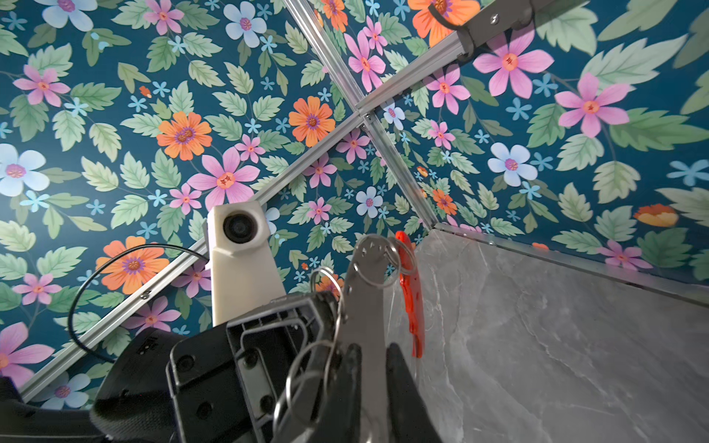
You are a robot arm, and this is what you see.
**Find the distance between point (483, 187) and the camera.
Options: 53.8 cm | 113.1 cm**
53.8 cm

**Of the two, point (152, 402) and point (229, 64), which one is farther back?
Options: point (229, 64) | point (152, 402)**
point (229, 64)

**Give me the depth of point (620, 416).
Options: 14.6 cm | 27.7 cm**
27.7 cm

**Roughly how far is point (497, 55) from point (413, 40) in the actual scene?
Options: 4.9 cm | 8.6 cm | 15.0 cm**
15.0 cm

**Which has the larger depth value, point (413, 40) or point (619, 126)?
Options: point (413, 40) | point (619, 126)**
point (413, 40)

